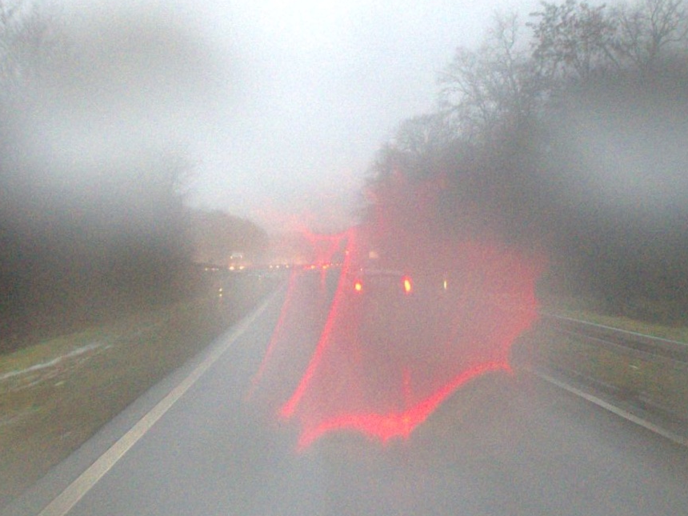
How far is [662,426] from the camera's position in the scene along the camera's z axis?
13000mm

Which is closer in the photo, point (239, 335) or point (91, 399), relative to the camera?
point (91, 399)

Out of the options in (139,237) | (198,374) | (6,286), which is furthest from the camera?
(139,237)

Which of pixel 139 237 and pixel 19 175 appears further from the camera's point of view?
pixel 139 237

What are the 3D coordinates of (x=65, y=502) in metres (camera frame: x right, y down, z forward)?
(-1.82, 1.52, 8.43)

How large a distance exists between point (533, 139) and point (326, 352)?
40034 mm

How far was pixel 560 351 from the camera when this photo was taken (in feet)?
72.5

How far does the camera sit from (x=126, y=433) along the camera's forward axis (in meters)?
11.7

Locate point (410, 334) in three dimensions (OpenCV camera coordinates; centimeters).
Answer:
(152, 165, 2926)

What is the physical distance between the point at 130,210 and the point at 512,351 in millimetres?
31779

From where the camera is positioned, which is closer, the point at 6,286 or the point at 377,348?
the point at 377,348

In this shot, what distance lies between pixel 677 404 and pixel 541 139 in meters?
53.3

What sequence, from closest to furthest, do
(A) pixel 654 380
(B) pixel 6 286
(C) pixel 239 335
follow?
(A) pixel 654 380 → (C) pixel 239 335 → (B) pixel 6 286

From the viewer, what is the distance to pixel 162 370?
19.0 metres

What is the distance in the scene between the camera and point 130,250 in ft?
175

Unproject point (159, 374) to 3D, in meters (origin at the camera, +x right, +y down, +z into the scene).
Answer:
(-2.62, 1.59, 18.39)

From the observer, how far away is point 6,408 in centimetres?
1341

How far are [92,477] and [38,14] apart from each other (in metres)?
29.9

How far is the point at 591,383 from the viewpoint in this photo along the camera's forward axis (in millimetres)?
17713

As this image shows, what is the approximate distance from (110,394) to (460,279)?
25837 mm

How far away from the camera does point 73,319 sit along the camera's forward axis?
34340 mm

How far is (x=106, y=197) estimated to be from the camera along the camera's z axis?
5033 centimetres

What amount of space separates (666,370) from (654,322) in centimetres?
871
